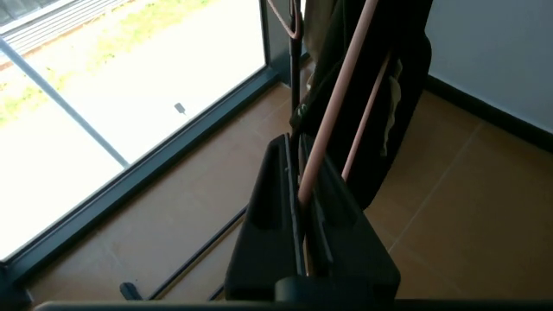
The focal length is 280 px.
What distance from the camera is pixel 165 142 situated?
1440 millimetres

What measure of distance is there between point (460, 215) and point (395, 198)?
10.51 inches

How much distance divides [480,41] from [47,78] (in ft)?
5.724

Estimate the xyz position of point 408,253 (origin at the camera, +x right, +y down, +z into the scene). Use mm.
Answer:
(540, 395, 1119)

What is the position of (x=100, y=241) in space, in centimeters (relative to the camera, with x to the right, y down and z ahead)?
(-77.5, 38.7, 124.8)

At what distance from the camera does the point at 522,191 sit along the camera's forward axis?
1209mm

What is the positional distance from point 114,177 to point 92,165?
10.8 centimetres

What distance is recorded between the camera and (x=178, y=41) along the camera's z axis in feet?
4.101

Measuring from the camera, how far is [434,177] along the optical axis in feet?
4.214

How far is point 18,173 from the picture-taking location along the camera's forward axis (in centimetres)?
110.8

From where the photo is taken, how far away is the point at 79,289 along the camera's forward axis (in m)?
1.143

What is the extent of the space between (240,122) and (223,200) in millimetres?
475

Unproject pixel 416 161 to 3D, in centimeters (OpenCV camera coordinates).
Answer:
(68.5, 3.2, 133.7)

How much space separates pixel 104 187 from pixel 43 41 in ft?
2.217

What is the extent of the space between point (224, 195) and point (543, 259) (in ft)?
4.278

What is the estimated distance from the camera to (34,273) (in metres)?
1.188

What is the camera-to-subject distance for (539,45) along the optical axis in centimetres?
107.3

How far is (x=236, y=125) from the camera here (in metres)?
1.552

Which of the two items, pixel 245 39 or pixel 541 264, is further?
pixel 245 39

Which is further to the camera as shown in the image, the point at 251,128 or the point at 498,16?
the point at 251,128
